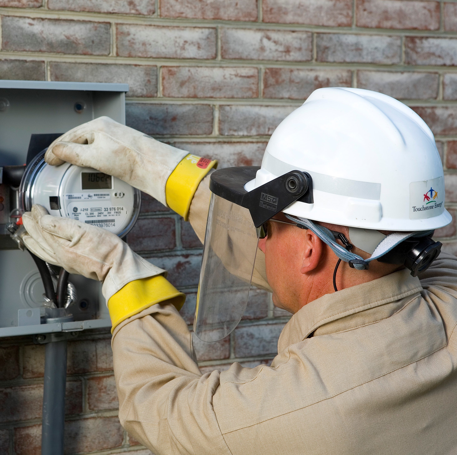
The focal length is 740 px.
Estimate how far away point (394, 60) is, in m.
1.460
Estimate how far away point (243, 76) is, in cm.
138.0
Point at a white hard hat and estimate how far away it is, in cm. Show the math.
Position in the image: (360, 162)
Edges: (276, 129), (442, 195)
Apparent span = √((442 − 276)² + (195 − 129)²) = 179 px
Actual span ≈ 23.2 cm
Distance = focal length × actual span / apparent span = 740 × 23.2 / 179 = 95.9 cm
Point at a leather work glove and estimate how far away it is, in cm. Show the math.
Position in the image: (133, 160)
Edges: (60, 136), (199, 182)
Apparent span = √((199 − 60)² + (182 − 136)²) = 146 px
Actual span ≈ 23.5 cm
Distance = focal length × actual span / apparent span = 740 × 23.5 / 146 = 119.1 cm
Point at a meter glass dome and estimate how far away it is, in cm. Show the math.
Position in the image: (80, 195)
Edges: (23, 177), (139, 212)
Apparent span = √((139 − 23)² + (212 − 177)²) = 121 px
Actual span ≈ 19.1 cm
Distance = focal length × actual span / apparent span = 740 × 19.1 / 121 = 116.8 cm
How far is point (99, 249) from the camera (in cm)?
113.2
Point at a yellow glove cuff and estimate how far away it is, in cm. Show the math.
Position in the image: (142, 297)
Edges: (108, 308), (174, 287)
Apparent span = √((174 − 108)² + (308 − 287)²) = 69 px
Actual span ≈ 10.4 cm
Distance = focal length × actual span / apparent span = 740 × 10.4 / 69 = 111.5 cm
